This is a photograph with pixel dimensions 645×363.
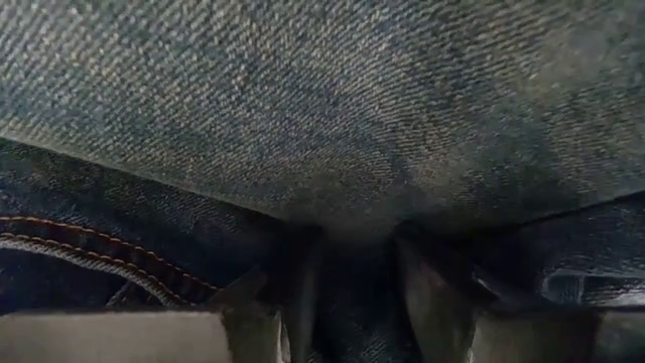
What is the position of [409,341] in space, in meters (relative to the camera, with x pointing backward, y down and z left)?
(-0.120, 0.058, -0.031)

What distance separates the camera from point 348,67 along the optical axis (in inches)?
2.62

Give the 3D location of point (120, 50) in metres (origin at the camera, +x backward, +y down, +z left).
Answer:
(-0.064, -0.026, 0.041)

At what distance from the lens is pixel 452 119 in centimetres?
7.6

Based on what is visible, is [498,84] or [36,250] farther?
[36,250]

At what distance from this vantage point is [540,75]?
6.6 centimetres

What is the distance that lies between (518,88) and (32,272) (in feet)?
0.46

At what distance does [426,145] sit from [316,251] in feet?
0.14

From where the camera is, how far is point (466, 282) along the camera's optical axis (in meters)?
0.07

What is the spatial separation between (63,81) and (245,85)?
0.04m

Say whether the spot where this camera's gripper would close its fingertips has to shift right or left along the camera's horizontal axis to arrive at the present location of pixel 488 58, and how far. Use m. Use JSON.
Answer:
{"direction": "right", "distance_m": 0.022}

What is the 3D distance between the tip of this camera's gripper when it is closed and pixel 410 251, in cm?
2.4

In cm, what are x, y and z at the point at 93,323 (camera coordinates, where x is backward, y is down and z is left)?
(-3.5, 1.5, 2.5)

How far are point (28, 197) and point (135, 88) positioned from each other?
0.200 ft

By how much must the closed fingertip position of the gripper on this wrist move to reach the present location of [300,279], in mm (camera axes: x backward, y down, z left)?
(35, 3, 16)

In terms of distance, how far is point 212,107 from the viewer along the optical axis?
0.242 feet

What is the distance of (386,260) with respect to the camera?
0.415 ft

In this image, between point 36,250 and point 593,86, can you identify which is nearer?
point 593,86

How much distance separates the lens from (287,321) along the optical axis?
0.06 m

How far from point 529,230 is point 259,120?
9.2cm

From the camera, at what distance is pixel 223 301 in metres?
0.06

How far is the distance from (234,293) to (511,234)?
9.2 centimetres

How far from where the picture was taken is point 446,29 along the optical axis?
0.06 meters

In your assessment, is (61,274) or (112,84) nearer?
(112,84)
